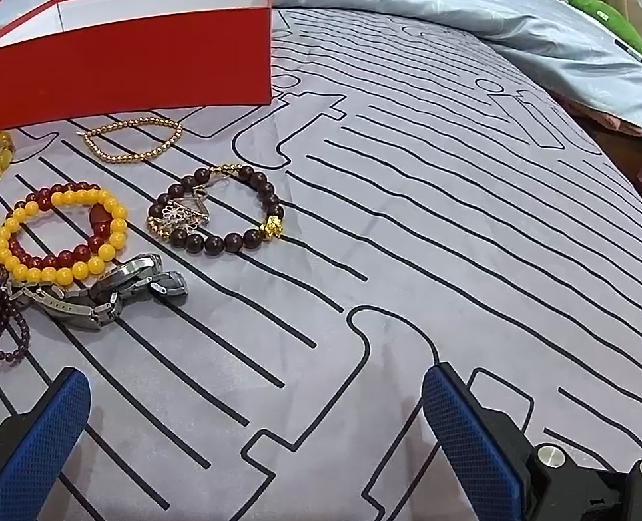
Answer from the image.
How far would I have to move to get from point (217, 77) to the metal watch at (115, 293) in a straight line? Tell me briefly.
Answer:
The distance is about 0.156 m.
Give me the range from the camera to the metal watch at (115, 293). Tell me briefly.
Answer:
Approximately 0.140 m.
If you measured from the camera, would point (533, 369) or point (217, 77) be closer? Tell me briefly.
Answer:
Point (533, 369) is closer.
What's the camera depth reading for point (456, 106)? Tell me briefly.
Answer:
Roughly 0.274 m from the viewpoint.
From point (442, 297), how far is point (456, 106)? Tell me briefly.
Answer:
Roughly 0.175 m in a straight line.
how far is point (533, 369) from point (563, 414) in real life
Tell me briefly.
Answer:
Just about 0.022 m.
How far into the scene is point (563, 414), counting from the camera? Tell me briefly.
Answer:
It's 0.130 m away.
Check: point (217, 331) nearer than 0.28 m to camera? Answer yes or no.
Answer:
Yes.
